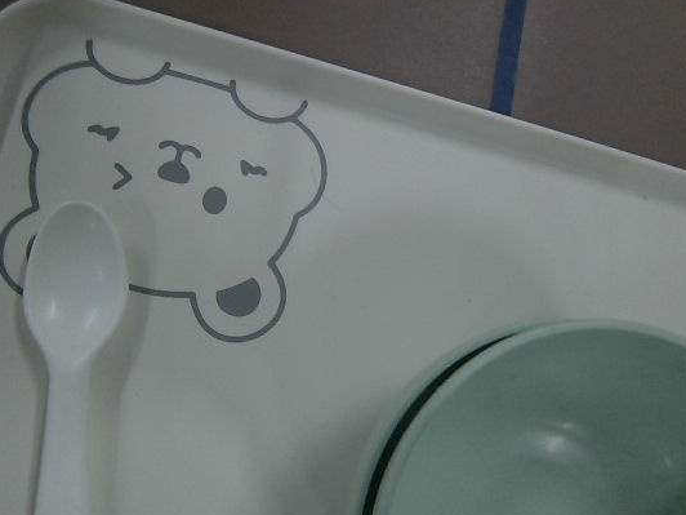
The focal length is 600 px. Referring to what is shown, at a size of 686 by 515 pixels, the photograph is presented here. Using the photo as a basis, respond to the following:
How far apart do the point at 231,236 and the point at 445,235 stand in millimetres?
86

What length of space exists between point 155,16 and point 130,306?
10.8cm

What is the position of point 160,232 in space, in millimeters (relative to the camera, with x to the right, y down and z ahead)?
(-67, -9, 220)

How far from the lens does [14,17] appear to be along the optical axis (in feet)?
0.686

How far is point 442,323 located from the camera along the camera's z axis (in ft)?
0.788

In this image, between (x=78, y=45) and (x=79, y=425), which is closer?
(x=79, y=425)

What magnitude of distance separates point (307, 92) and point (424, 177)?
0.059m

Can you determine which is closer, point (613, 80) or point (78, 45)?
point (78, 45)

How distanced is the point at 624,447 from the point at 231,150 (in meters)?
0.178

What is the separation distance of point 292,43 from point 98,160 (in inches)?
3.52

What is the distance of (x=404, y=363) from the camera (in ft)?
0.769

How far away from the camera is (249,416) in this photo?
218 millimetres

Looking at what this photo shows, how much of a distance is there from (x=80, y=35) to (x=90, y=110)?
0.029m

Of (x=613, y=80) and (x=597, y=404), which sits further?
(x=613, y=80)

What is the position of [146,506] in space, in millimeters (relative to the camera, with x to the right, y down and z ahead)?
(-68, 86, 206)

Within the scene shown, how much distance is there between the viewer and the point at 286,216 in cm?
23.2

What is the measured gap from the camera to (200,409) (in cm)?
21.5

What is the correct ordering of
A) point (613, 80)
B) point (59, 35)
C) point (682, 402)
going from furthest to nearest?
point (613, 80) > point (59, 35) > point (682, 402)

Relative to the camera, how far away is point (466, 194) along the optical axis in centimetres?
25.1

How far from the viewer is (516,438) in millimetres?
209

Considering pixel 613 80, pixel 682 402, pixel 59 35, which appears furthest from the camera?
pixel 613 80

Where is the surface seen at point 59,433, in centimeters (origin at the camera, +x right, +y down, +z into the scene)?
(-9.5, 5.9, 19.8)

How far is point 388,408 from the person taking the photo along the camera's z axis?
23.0 cm
